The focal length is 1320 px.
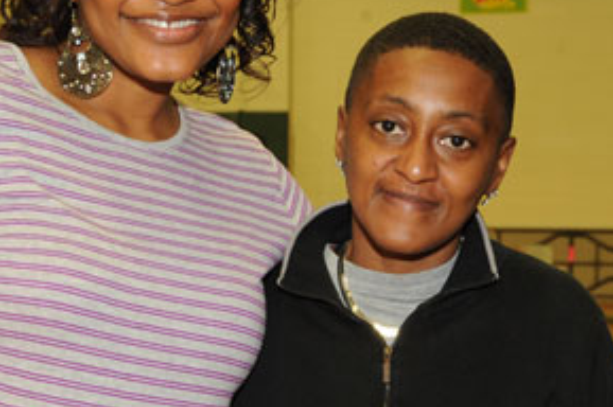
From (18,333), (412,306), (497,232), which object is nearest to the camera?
(18,333)

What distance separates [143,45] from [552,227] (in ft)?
37.1

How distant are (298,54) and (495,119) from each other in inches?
453

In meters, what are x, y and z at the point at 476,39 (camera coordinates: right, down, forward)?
(0.20, -0.19, 1.54)

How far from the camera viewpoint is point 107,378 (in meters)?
1.35

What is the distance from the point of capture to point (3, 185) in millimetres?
1362

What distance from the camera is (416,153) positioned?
1499 mm

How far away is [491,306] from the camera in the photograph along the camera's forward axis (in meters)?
1.53

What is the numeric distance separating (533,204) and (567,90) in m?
1.13

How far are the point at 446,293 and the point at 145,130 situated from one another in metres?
0.40

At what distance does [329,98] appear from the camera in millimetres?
12904

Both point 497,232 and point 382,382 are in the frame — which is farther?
point 497,232

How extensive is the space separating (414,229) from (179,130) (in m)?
0.31

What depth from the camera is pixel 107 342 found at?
1.35m

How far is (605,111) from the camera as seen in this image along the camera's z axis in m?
12.5

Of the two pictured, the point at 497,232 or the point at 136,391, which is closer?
the point at 136,391

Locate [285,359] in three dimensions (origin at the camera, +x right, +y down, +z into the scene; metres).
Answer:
(-0.03, 0.18, 1.55)

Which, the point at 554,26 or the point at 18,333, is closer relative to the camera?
the point at 18,333

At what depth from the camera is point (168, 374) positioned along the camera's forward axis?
139 centimetres

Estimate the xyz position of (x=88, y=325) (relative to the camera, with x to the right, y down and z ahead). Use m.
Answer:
(-0.22, 0.12, 1.34)

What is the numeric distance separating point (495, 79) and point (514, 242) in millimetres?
10827

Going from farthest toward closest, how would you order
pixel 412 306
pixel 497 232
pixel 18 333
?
pixel 497 232
pixel 412 306
pixel 18 333

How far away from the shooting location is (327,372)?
1.52 m
